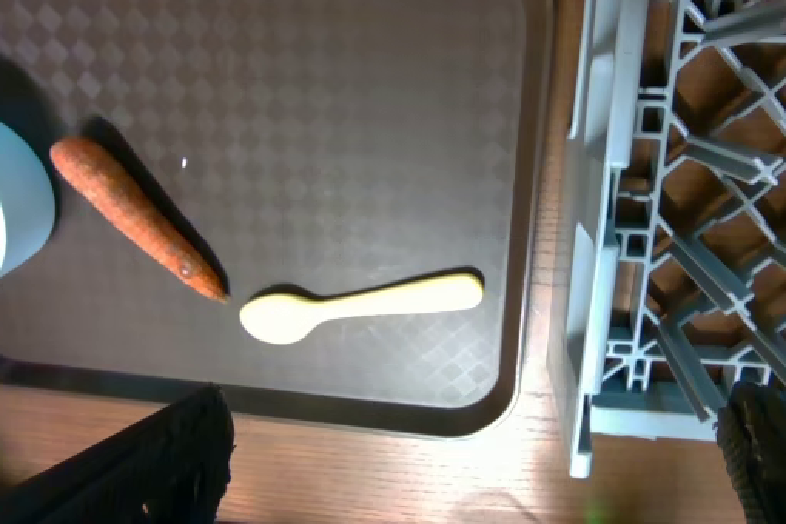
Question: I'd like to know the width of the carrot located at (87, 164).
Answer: That'd be about 0.023 m.

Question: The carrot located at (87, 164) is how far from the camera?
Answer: 0.282 m.

